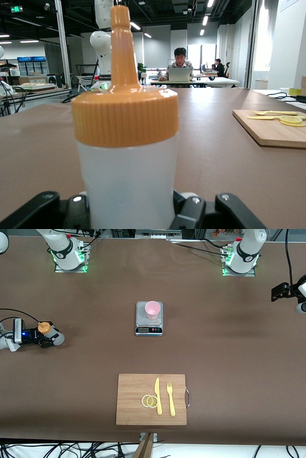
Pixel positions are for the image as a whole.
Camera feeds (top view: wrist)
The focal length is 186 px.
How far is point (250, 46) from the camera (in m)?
1.564
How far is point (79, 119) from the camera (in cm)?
8.0
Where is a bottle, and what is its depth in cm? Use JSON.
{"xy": [127, 157], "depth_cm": 7.7}
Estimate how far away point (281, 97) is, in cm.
113.4
